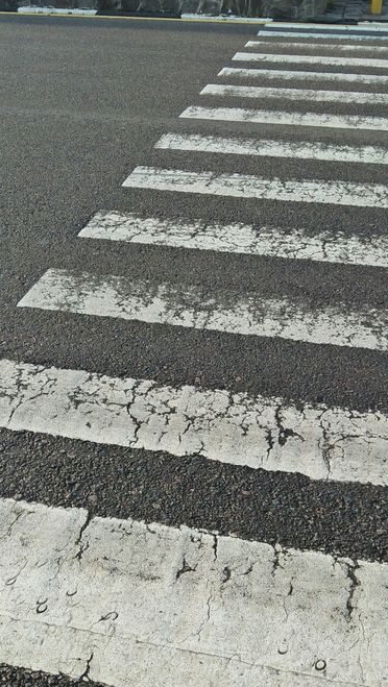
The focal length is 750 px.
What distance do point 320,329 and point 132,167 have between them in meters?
2.92

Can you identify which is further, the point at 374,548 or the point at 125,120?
the point at 125,120

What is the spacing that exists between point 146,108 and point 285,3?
22.6ft

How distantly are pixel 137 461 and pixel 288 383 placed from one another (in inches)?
37.2

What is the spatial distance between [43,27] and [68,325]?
9948mm

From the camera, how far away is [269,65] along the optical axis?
991cm

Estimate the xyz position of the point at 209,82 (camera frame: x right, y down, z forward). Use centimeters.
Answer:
(18, -309, 902)

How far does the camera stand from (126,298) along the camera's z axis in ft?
14.5

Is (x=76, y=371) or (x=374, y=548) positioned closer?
(x=374, y=548)

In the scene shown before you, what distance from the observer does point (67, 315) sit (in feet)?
13.9

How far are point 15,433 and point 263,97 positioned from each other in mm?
6168

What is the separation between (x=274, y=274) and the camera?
472cm

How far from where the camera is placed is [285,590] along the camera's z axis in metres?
2.57

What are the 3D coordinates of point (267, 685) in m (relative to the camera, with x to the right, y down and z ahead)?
(0.23, 1.05, 2.25)

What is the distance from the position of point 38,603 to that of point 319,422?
1.53 meters

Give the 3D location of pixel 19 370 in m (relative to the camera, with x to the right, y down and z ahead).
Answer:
(-0.88, 0.14, 3.74)

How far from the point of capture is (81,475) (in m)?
3.06

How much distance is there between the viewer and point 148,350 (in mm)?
3932

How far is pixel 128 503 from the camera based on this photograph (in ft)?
9.64

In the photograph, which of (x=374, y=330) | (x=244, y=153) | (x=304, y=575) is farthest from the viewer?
(x=244, y=153)

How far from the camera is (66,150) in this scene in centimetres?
677

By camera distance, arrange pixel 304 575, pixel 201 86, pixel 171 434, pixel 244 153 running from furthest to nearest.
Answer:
pixel 201 86
pixel 244 153
pixel 171 434
pixel 304 575

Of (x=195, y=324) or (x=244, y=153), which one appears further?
(x=244, y=153)
